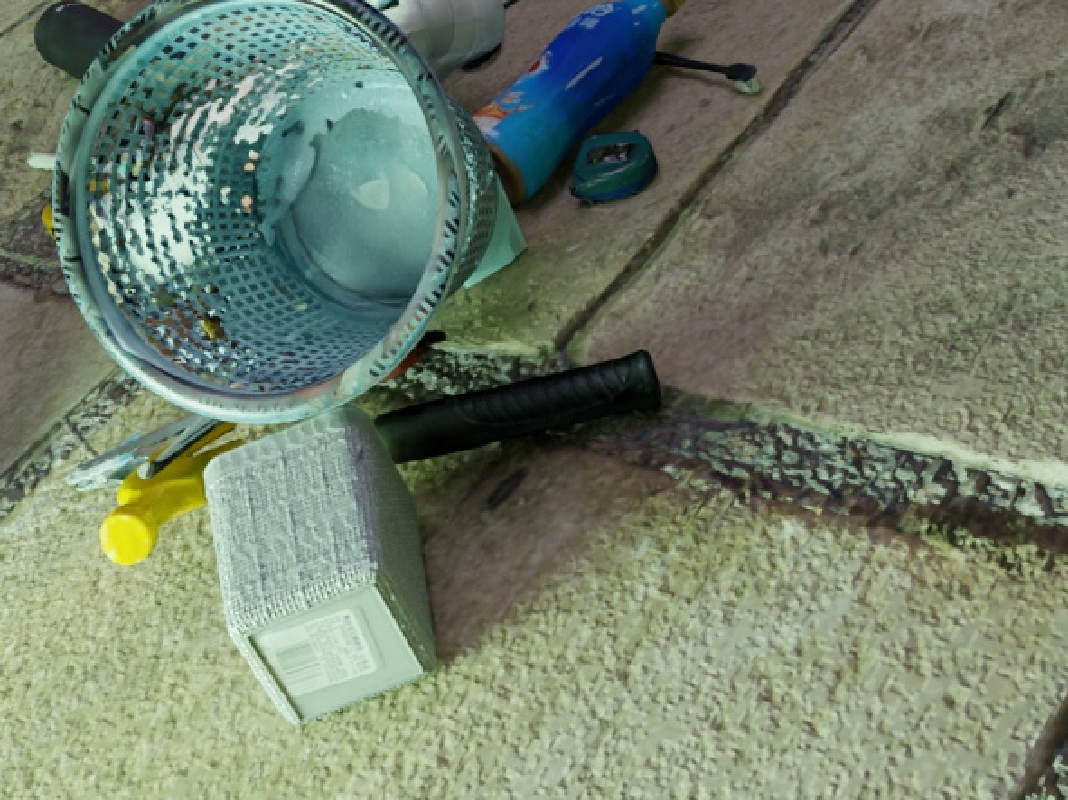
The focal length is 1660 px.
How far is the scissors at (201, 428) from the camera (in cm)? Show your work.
Edges: (70, 472), (443, 340)
Real size parallel to the image plane ≈ 22.8 cm
Size in pixels = √((443 - 70)² + (472 - 340)²) = 396 px
Distance from the camera = focal length × real size / size in pixels = 1660 × 22.8 / 396 = 95.6 cm
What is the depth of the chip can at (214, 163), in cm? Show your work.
Edges: (97, 249), (323, 80)
Real size parallel to the image plane ≈ 18.0 cm
Size in pixels = √((323 - 97)² + (249 - 80)²) = 282 px
Distance from the camera = focal length × real size / size in pixels = 1660 × 18.0 / 282 = 106.0 cm
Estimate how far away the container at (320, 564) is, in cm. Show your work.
Edges: (274, 432), (370, 697)
Real size parallel to the image plane ≈ 13.7 cm
Size in pixels = √((370 - 274)² + (697 - 432)²) = 282 px
Distance from the camera = focal length × real size / size in pixels = 1660 × 13.7 / 282 = 80.6 cm
